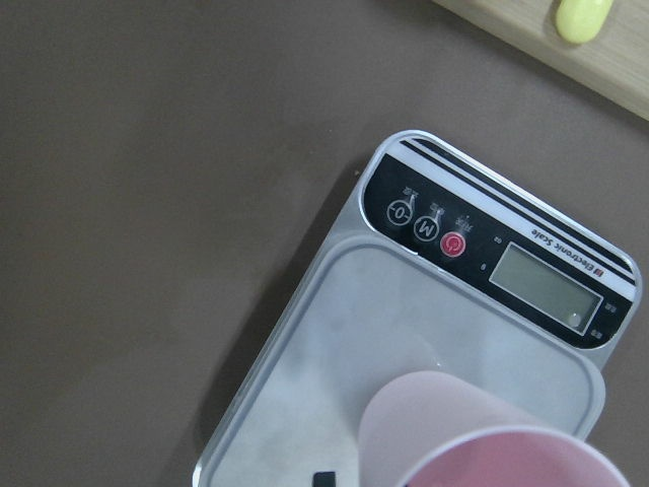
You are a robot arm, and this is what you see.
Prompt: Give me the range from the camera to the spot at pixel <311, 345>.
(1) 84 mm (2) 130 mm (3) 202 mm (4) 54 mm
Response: (3) 202 mm

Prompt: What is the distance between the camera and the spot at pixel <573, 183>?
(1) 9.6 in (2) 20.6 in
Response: (1) 9.6 in

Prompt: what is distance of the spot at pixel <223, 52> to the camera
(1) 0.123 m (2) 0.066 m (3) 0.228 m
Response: (3) 0.228 m

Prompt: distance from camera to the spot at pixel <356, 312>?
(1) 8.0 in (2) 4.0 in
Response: (1) 8.0 in

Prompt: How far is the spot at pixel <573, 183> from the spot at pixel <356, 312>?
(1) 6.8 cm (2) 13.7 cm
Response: (2) 13.7 cm

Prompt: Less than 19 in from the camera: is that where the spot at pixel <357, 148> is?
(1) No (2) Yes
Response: (2) Yes

